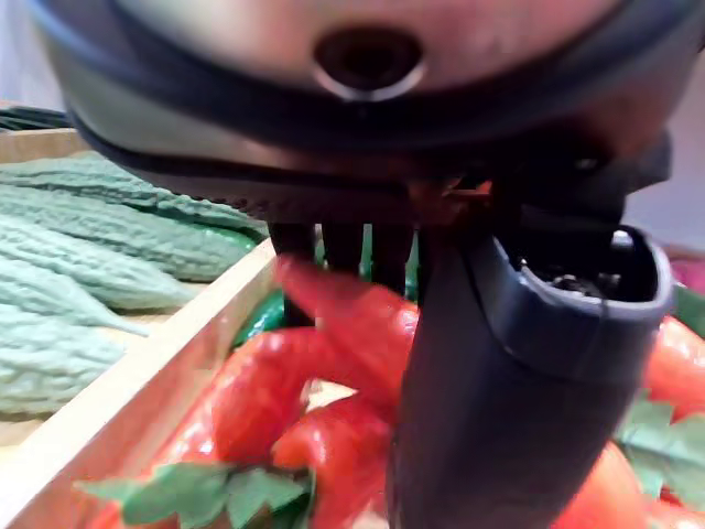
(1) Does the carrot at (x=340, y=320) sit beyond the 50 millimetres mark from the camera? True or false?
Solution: True
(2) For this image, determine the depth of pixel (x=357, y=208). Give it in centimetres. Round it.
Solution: Roughly 7 centimetres
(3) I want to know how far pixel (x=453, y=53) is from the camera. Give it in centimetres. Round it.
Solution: Roughly 4 centimetres
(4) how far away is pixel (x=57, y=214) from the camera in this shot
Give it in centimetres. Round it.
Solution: Roughly 23 centimetres
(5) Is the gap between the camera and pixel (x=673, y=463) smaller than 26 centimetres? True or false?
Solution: True
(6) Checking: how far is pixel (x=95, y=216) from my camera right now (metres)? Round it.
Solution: Roughly 0.23 metres
